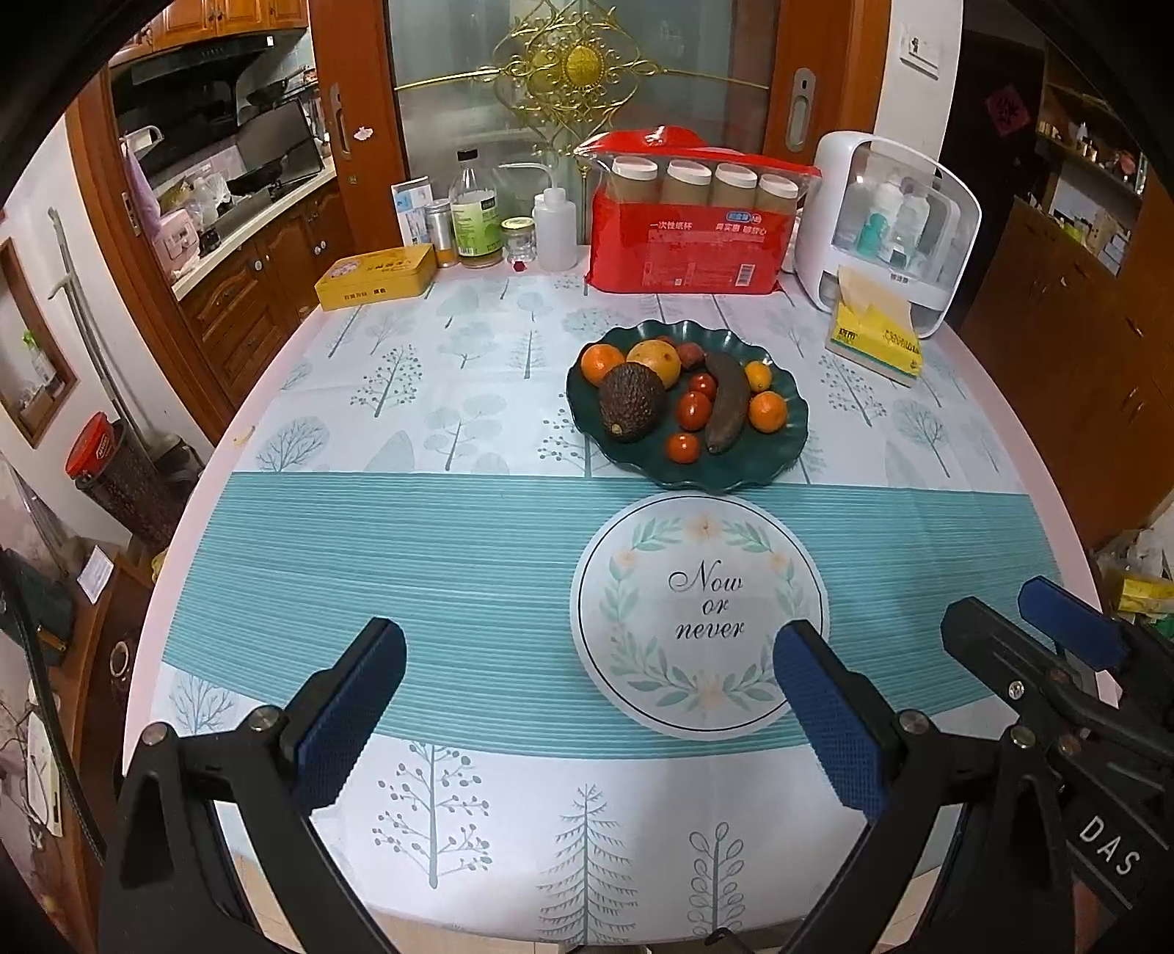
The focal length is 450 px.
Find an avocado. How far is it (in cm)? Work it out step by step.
Location: (633, 398)
Edge pixels: (620, 364), (644, 435)
Apparent span = √((644 − 620)² + (435 − 364)²) = 75 px
True span ≈ 6.6 cm
Distance from the camera = focal length × true span ÷ apparent span = 450 × 6.6 ÷ 75 = 39.6 cm
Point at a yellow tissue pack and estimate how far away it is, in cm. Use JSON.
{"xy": [866, 332], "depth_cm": 47.0}
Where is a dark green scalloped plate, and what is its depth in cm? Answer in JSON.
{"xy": [756, 459], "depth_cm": 39.4}
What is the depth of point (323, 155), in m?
1.517
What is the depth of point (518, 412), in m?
0.441
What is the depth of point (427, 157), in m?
0.565
